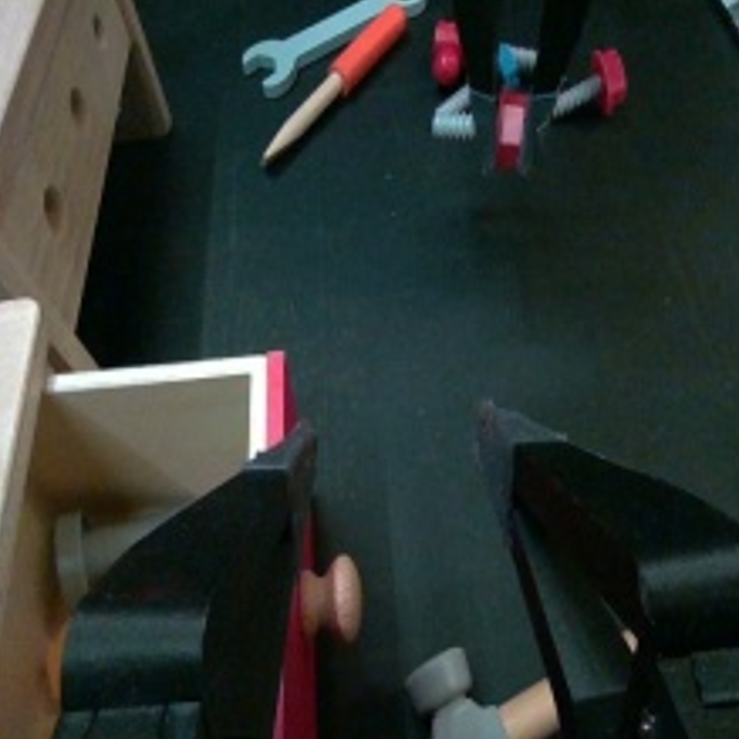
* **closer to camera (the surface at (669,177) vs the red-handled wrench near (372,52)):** surface at (669,177)
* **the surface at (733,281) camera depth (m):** 0.327
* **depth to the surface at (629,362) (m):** 0.310
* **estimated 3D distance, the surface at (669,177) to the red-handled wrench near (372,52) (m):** 0.235
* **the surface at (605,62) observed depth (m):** 0.374
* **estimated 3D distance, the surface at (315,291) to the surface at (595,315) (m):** 0.178
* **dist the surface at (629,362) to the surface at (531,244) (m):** 0.085
